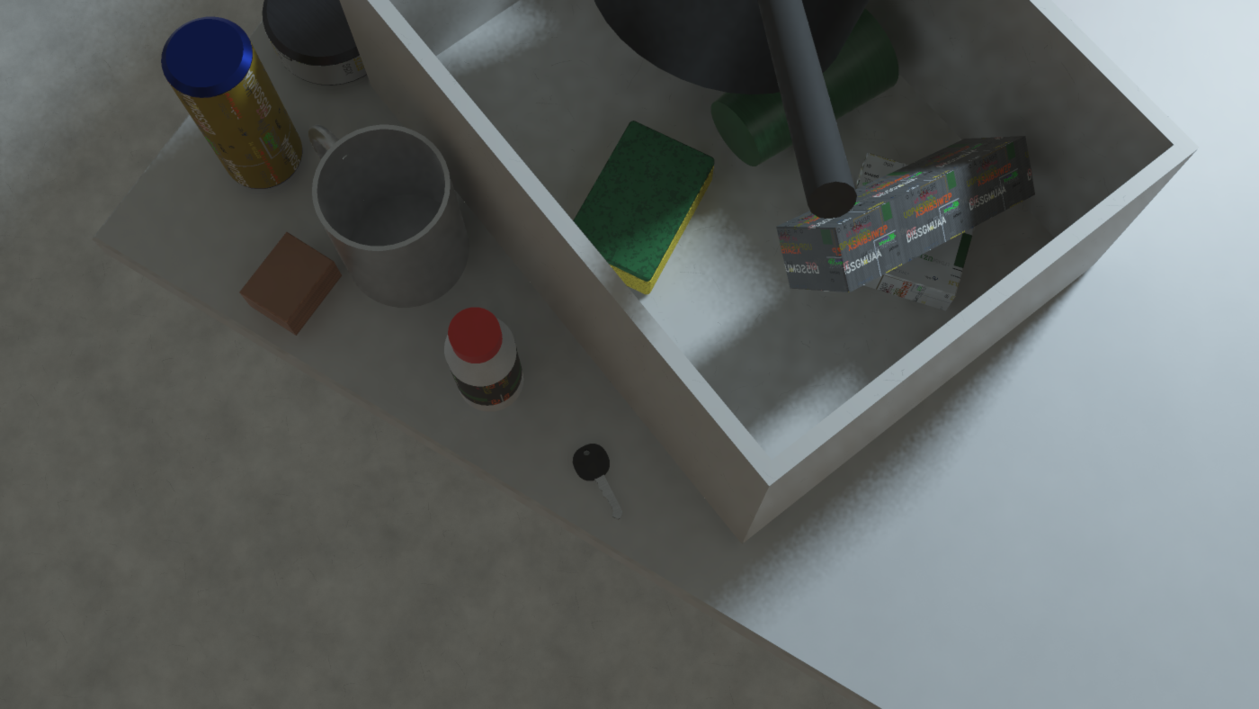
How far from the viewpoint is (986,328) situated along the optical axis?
751 millimetres

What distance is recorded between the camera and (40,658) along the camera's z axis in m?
1.557

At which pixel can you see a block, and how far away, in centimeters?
(290, 283), 84.8 centimeters

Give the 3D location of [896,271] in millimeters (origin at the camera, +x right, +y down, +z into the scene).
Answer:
(168, -52, 846)

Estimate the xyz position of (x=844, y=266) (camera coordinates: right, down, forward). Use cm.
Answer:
(11.7, -4.8, 72.9)

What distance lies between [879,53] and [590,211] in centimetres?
21.0

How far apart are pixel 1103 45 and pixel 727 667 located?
0.875 metres

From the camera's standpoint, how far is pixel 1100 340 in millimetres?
865

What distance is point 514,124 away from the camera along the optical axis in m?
0.909

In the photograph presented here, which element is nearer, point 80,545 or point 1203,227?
point 1203,227

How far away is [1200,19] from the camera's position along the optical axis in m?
0.937

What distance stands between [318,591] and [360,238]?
2.642 feet

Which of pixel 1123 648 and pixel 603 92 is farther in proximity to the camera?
pixel 603 92

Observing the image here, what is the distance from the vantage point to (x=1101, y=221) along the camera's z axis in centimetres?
70.6

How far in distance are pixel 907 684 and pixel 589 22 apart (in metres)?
0.488

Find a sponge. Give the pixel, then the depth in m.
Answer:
(644, 202), 0.858 m

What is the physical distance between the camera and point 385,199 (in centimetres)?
89.1

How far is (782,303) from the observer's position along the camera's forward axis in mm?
870

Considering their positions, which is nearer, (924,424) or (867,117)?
(924,424)
